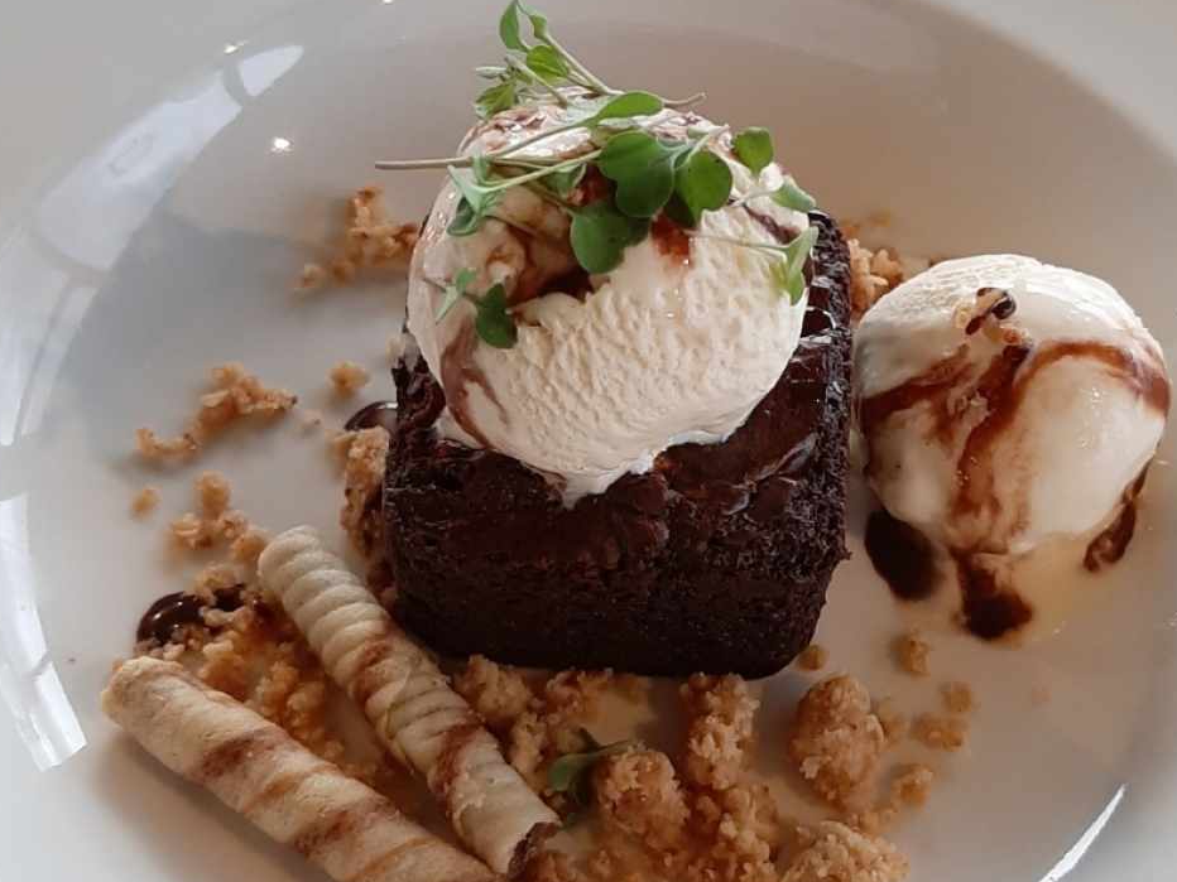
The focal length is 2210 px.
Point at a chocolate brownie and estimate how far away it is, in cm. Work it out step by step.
Position in the image: (638, 534)
Edges: (399, 594), (842, 472)
Apparent size = √((842 − 399)² + (594 − 472)²) = 459 px
Physical size ≈ 6.4 cm
Depth = focal length × physical size / apparent size = 2210 × 6.4 / 459 = 30.8 cm
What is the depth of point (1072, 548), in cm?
34.5
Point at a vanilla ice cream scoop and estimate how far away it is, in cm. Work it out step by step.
Position in the image: (605, 326)
Edges: (417, 341), (802, 305)
Apparent size = √((802 − 417)² + (341 − 305)²) = 387 px
Physical size ≈ 4.9 cm
Depth = focal length × physical size / apparent size = 2210 × 4.9 / 387 = 28.0 cm
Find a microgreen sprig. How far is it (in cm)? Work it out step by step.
Position in the image: (614, 162)
Edges: (378, 162), (811, 230)
Apparent size = √((811 − 378)² + (230 − 162)²) = 438 px
Physical size ≈ 5.5 cm
Depth = focal length × physical size / apparent size = 2210 × 5.5 / 438 = 27.8 cm
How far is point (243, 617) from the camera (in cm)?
33.1
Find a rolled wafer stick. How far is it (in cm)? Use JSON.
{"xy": [365, 846], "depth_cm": 30.2}
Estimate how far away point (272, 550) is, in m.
0.33
